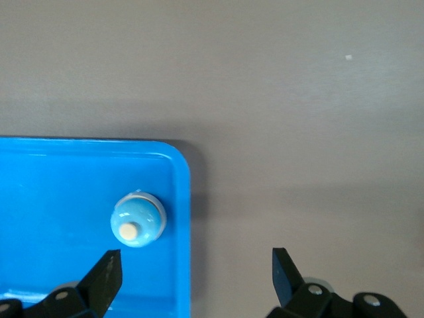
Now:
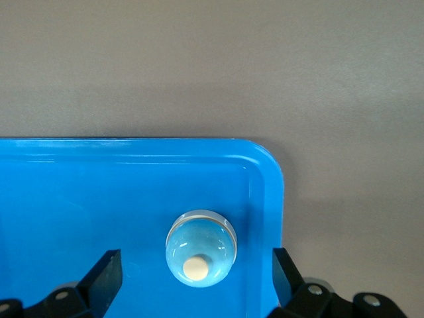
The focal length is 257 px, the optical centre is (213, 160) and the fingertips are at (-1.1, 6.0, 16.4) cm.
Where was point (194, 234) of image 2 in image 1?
[131, 208]
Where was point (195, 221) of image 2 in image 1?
[133, 199]
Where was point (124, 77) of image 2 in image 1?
[84, 93]
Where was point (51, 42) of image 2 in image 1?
[31, 66]
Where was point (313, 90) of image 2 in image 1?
[218, 107]
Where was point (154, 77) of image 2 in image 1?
[105, 94]
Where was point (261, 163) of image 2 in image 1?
[174, 159]
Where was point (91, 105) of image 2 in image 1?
[60, 114]
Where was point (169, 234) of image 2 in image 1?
[115, 208]
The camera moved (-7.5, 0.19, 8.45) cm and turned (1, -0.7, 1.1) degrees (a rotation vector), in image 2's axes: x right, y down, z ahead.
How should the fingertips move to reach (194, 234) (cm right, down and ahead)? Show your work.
In image 1: (131, 208)
Lens distortion: small
Corrected for the turn = (131, 208) rotated by (-1, 0.7, -1.1) degrees = (135, 214)
Shift in x = 135 - 194 = -59 px
Pixels from centre = 135 - 213 = -78 px
Depth = (focal length * move right - pixels from centre * move ahead) / shift = (257 * (-7.5) - (-78) * 8.45) / (-59) = (-1927.5 - (-659.1)) / (-59) = -1268.4 / (-59) = 21.5 cm
Right of the camera = (x - centre x) * depth / focal length = (194 - 213) * 21.5 / 257 = -1.6 cm
Down from the camera = (y - centre y) * depth / focal length = (234 - 160) * 21.5 / 257 = 6.2 cm
Offset = (right, down, depth) - fingertips = (-1.6, 6.2, 21.5) - (-1.1, 6.0, 16.4) = (-0.5, 0.2, 5.1) cm
Between the fingers? no
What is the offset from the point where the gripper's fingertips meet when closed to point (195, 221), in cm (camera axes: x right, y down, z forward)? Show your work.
In image 1: (133, 199)
Lens distortion: small
Corrected for the turn = (133, 199) rotated by (-1, 0.7, -1.1) degrees = (137, 205)
Shift in x = 137 - 195 = -58 px
Pixels from centre = 137 - 213 = -76 px
Depth = (focal length * move right - pixels from centre * move ahead) / shift = (257 * (-7.5) - (-76) * 8.45) / (-58) = (-1927.5 - (-642.2)) / (-58) = -1285.3 / (-58) = 22.2 cm
Right of the camera = (x - centre x) * depth / focal length = (195 - 213) * 22.2 / 257 = -1.6 cm
Down from the camera = (y - centre y) * depth / focal length = (221 - 160) * 22.2 / 257 = 5.3 cm
Offset = (right, down, depth) - fingertips = (-1.6, 5.3, 22.2) - (-1.1, 6.0, 16.4) = (-0.5, -0.7, 5.8) cm
Between the fingers? no
